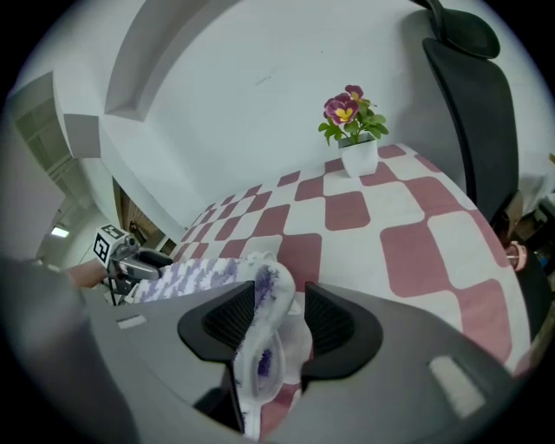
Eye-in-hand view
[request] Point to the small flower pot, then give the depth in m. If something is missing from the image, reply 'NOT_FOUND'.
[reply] [358, 146], 0.180 meters
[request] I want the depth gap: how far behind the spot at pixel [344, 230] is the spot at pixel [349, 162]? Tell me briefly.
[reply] Roughly 0.043 meters farther from the camera.
